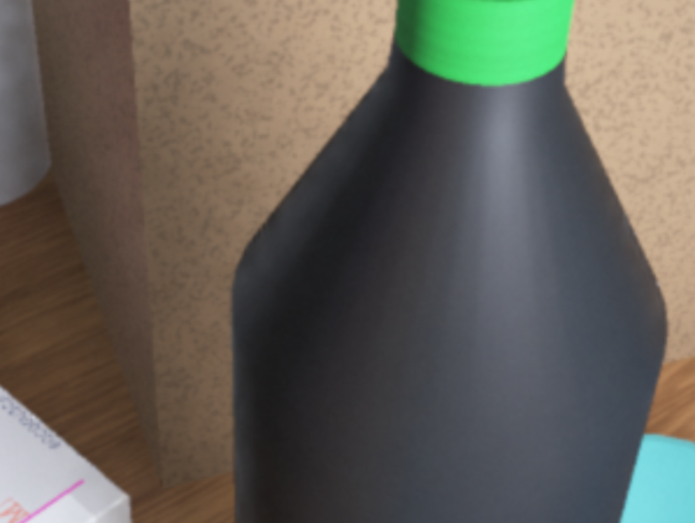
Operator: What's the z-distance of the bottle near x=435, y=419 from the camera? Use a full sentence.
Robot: The estimated depth of the bottle near x=435, y=419 from the camera is 10.5 inches.
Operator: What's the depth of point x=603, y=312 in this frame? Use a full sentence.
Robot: The camera is separated from point x=603, y=312 by 10.7 inches.
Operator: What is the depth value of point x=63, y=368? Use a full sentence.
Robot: The distance from the camera to point x=63, y=368 comes out to 23.7 inches.
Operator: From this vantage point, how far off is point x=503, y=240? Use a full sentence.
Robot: Point x=503, y=240 is at a depth of 10.2 inches.
